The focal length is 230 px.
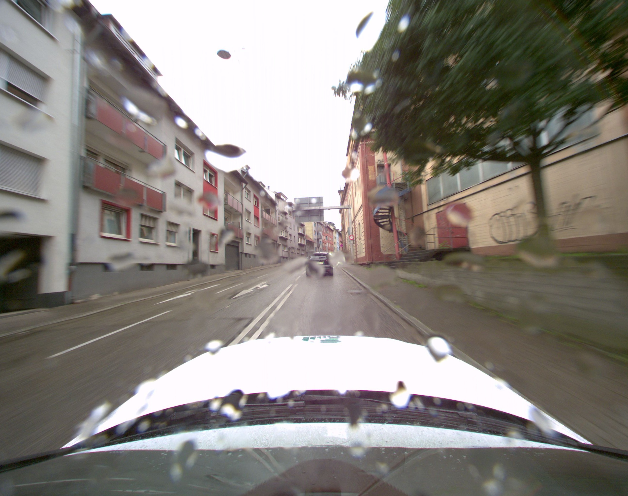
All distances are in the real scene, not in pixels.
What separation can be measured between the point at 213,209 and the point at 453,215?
60.0ft

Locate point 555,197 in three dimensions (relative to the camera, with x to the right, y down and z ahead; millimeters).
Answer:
(9187, -1871, 9085)

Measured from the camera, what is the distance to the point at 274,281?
13.3 metres

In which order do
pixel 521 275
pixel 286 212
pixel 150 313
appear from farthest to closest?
1. pixel 286 212
2. pixel 150 313
3. pixel 521 275

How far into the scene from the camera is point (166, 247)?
1365cm

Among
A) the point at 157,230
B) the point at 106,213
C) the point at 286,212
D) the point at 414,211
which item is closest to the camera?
the point at 106,213

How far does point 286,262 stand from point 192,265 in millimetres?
32114

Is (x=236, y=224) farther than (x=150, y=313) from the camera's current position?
Yes

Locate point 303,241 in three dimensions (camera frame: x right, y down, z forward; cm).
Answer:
(-395, -133, 6291)

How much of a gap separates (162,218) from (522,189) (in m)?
18.2

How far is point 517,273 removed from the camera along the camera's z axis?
437 centimetres

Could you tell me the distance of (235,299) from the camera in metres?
8.09

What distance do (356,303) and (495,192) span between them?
984 cm

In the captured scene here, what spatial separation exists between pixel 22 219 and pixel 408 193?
18.2 meters

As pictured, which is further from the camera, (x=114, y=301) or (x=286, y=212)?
(x=286, y=212)

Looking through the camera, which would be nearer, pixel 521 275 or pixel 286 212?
pixel 521 275

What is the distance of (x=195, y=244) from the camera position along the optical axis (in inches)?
689

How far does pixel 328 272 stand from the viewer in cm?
1482

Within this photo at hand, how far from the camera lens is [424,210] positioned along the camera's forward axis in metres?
17.2

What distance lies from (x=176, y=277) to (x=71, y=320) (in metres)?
7.94

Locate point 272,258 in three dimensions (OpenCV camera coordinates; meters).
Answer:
(-7.94, 2.00, 40.84)

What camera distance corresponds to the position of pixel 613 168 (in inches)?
296

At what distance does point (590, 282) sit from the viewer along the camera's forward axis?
124 inches
